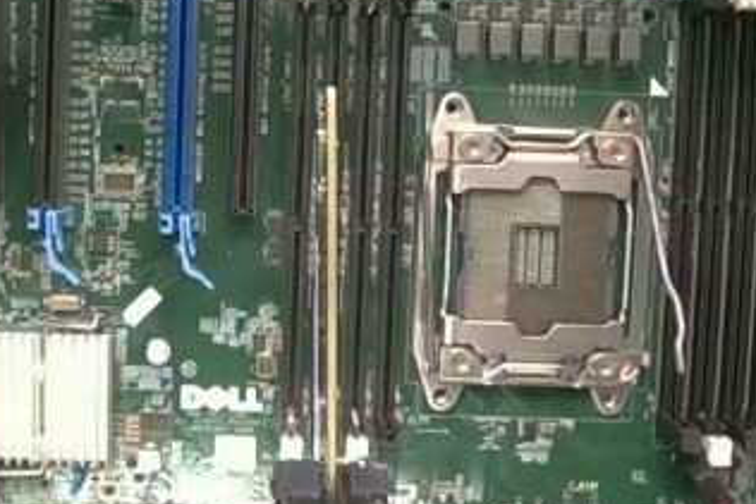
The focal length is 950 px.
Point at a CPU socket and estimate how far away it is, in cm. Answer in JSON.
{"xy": [537, 235], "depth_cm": 30.4}
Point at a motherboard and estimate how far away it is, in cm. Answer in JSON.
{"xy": [381, 99], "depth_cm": 30.2}
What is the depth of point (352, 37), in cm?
30.0
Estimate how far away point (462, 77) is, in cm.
30.3
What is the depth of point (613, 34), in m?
0.30
